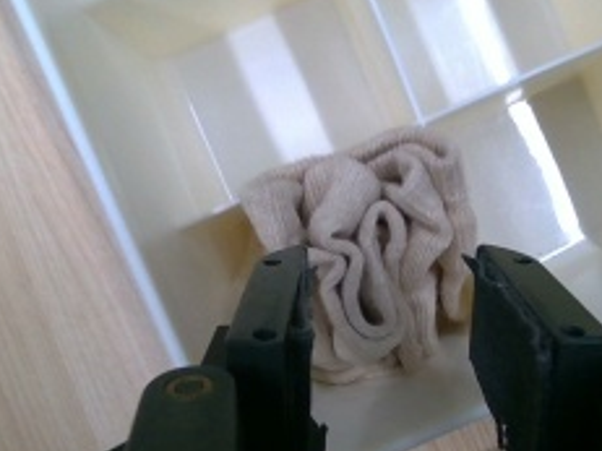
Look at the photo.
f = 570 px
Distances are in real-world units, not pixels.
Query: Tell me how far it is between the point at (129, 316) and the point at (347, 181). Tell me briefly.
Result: Approximately 10.2 cm.
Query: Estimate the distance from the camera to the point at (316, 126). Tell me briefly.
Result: That's 18.4 cm.
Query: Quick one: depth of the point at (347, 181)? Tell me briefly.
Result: Looks like 12.2 cm.
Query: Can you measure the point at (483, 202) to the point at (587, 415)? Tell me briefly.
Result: 11.8 cm or so.
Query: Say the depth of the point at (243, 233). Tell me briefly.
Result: I'd say 18.4 cm.
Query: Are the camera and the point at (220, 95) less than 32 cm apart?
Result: yes
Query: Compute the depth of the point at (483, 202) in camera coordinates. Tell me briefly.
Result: About 17.9 cm from the camera.
